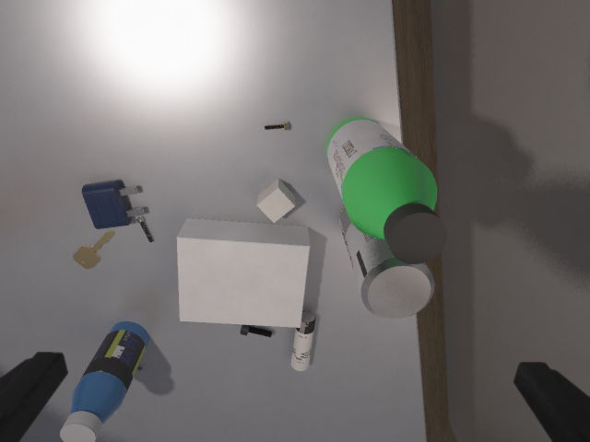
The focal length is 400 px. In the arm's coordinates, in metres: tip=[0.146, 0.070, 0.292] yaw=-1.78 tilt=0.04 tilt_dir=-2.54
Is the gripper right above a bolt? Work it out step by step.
Bolt: pixel (278, 126)
Going straight down, the gripper lands at: (286, 128)
Error right in the picture ≈ -0.006 m
Error up in the picture ≈ 0.002 m
Picture right, in the arm's axes = (cos(yaw), sin(yaw)) = (cos(-1.78), sin(-1.78)) = (-0.208, -0.978)
Picture up, in the arm's axes = (-sin(yaw), cos(yaw)) = (0.978, -0.208)
Move = error right × picture right + error up × picture up = -0.006 × (-0.208, -0.978) + 0.002 × (0.978, -0.208) = (0.003, 0.005) m
Goal = tip + move = (0.146, 0.070) + (0.003, 0.005) = (0.149, 0.075) m
Length of the move = √(0.003² + 0.005²) = 0.006 m
Lined up (within 0.02 m)? 0.006 < 0.02, so yes
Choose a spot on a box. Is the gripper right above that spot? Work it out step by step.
Box: pixel (241, 273)
Going straight down, the gripper lands at: (286, 128)
Error right in the picture ≈ -0.040 m
Error up in the picture ≈ -0.129 m
Picture right, in the arm's axes = (cos(yaw), sin(yaw)) = (cos(-1.78), sin(-1.78)) = (-0.208, -0.978)
Picture up, in the arm's axes = (-sin(yaw), cos(yaw)) = (0.978, -0.208)
Move = error right × picture right + error up × picture up = -0.040 × (-0.208, -0.978) + (-0.129) × (0.978, -0.208) = (-0.118, 0.066) m
Goal = tip + move = (0.146, 0.070) + (-0.118, 0.066) = (0.028, 0.136) m
Length of the move = √((-0.118)² + 0.066²) = 0.135 m
Lined up (within 0.02 m)? 0.135 ≥ 0.02, so no
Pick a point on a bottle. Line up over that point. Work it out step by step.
Bottle: pixel (386, 190)
Going straight down, the gripper lands at: (286, 128)
Error right in the picture ≈ 0.057 m
Error up in the picture ≈ -0.004 m
Picture right, in the arm's axes = (cos(yaw), sin(yaw)) = (cos(-1.78), sin(-1.78)) = (-0.208, -0.978)
Picture up, in the arm's axes = (-sin(yaw), cos(yaw)) = (0.978, -0.208)
Move = error right × picture right + error up × picture up = 0.057 × (-0.208, -0.978) + (-0.004) × (0.978, -0.208) = (-0.016, -0.055) m
Goal = tip + move = (0.146, 0.070) + (-0.016, -0.055) = (0.130, 0.015) m
Length of the move = √((-0.016)² + (-0.055)²) = 0.057 m
Lined up already (within 0.02 m)? 0.057 ≥ 0.02, so no
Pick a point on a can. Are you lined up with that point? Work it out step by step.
Can: pixel (385, 275)
Going straight down, the gripper lands at: (286, 128)
Error right in the picture ≈ 0.070 m
Error up in the picture ≈ -0.075 m
Picture right, in the arm's axes = (cos(yaw), sin(yaw)) = (cos(-1.78), sin(-1.78)) = (-0.208, -0.978)
Picture up, in the arm's axes = (-sin(yaw), cos(yaw)) = (0.978, -0.208)
Move = error right × picture right + error up × picture up = 0.070 × (-0.208, -0.978) + (-0.075) × (0.978, -0.208) = (-0.088, -0.053) m
Goal = tip + move = (0.146, 0.070) + (-0.088, -0.053) = (0.058, 0.017) m
Length of the move = √((-0.088)² + (-0.053)²) = 0.103 m
Lined up (within 0.02 m)? 0.103 ≥ 0.02, so no
